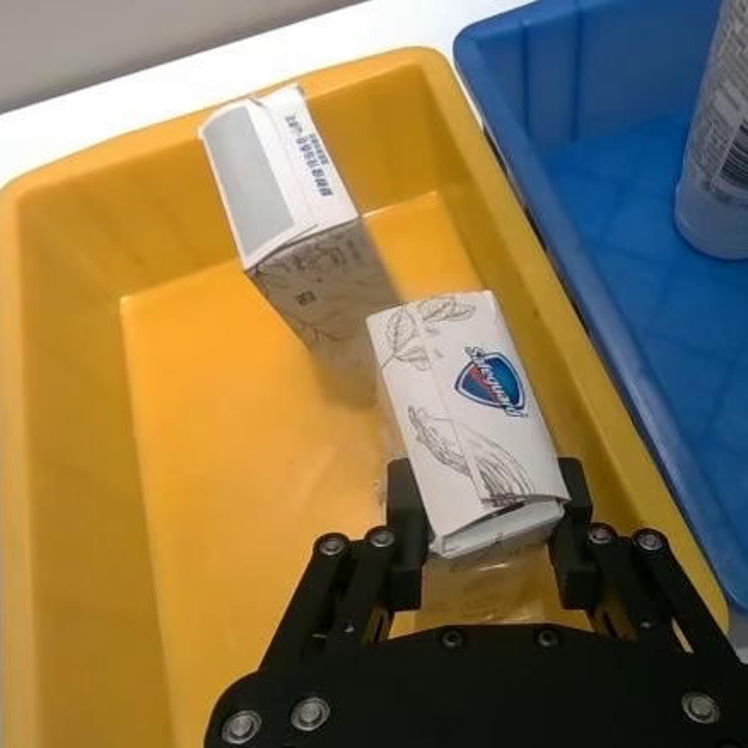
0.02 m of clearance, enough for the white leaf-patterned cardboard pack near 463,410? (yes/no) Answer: no
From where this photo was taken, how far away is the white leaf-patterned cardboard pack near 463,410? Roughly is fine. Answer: Roughly 0.15 m from the viewpoint.
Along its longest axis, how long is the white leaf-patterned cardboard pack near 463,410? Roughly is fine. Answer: 0.06 m, roughly.
